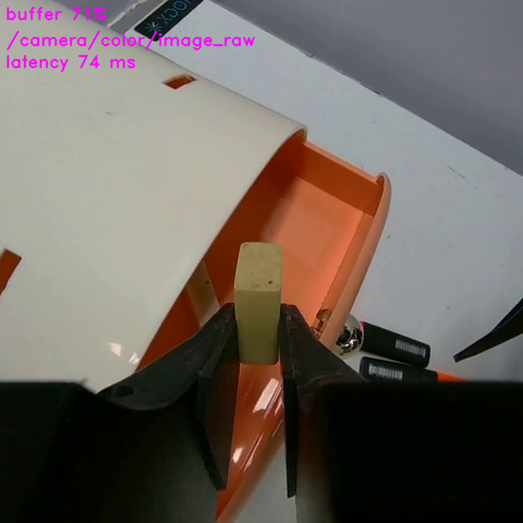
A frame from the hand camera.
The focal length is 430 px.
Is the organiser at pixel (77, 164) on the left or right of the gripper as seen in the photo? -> Left.
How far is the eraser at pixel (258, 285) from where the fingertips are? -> About 0.029 m.
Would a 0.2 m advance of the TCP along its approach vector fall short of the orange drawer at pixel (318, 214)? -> No.
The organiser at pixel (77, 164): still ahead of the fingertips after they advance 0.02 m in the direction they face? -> Yes.
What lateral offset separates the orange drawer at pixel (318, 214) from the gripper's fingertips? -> Right by 0.030 m.
